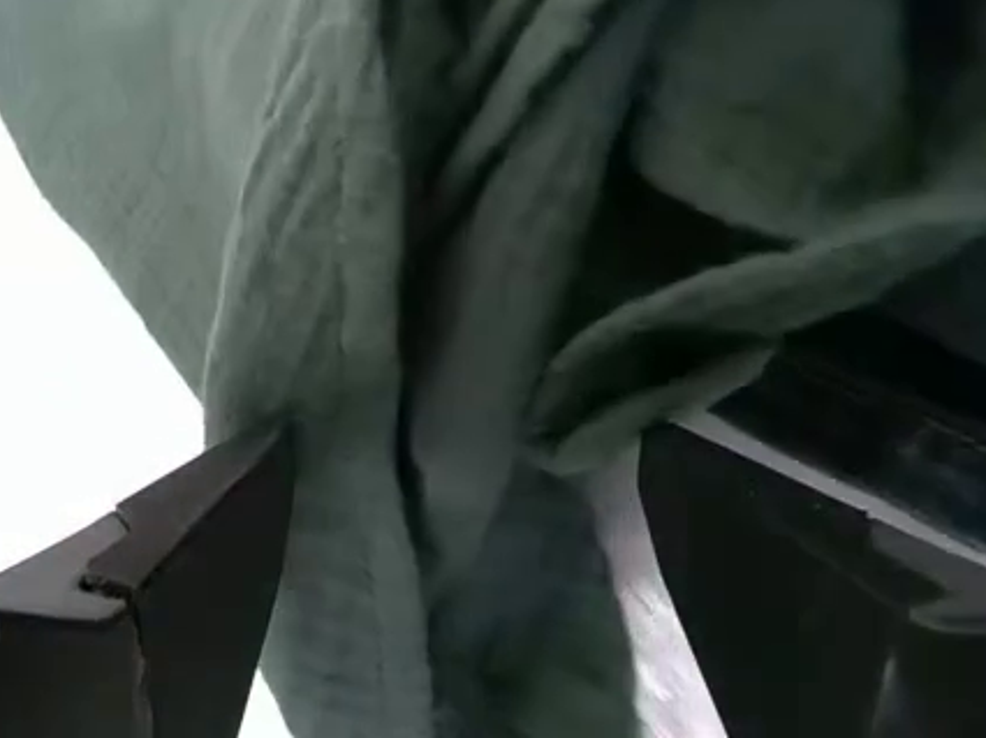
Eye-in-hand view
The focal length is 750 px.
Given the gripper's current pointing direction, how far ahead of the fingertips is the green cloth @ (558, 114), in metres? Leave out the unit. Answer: 0.008
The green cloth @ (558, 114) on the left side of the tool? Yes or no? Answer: No.
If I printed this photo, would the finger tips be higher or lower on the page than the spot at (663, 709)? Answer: Higher.
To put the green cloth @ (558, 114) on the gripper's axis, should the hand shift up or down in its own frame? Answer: up
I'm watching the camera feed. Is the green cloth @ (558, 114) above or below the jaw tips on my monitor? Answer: Above.
